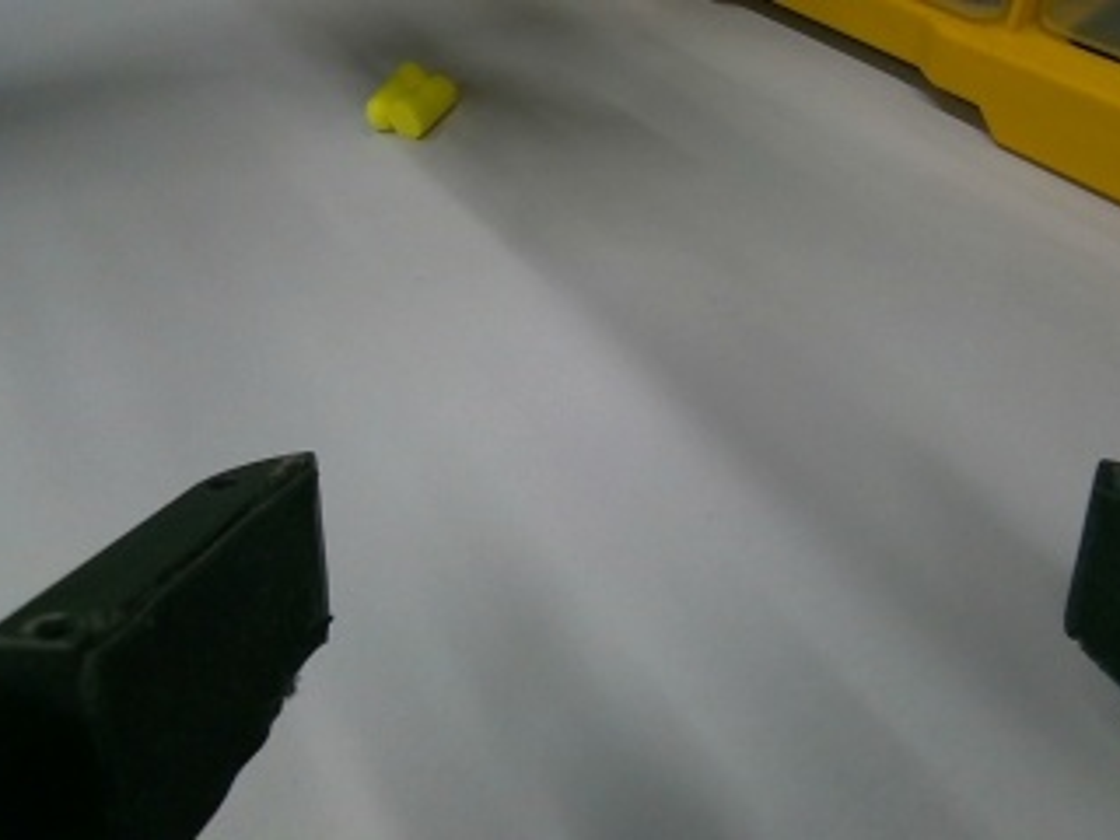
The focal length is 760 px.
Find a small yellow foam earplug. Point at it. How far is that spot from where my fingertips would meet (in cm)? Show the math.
Where the fingertips would meet: at (678, 464), depth ≈ 11.2 cm
Small yellow foam earplug: at (411, 103), depth ≈ 24.2 cm
Ahead = object depth − fingertip depth = 24.2 − 11.2 = 13.0 cm
Right of the fingertips ≈ -7.5 cm
Down from the fingertips ≈ -10.8 cm
Distance = √(ahead² + right² + down²) = √(13.0² + (-7.5)² + (-10.8)²) = 18.5 cm
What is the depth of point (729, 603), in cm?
14.2
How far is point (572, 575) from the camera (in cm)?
14.9
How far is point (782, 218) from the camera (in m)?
0.20
